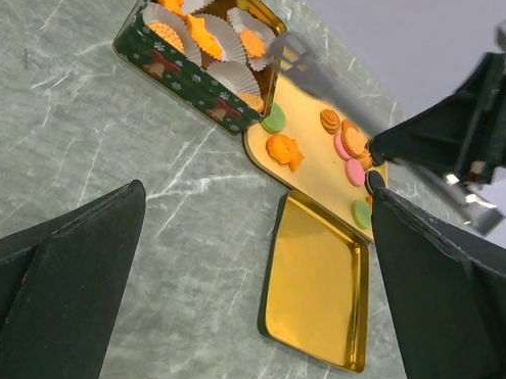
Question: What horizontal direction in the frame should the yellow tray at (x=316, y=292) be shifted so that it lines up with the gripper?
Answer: Left.

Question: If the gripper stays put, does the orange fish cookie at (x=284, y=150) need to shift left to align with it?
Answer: Yes.

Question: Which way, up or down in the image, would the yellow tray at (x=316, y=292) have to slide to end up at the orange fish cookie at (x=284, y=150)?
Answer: Up.

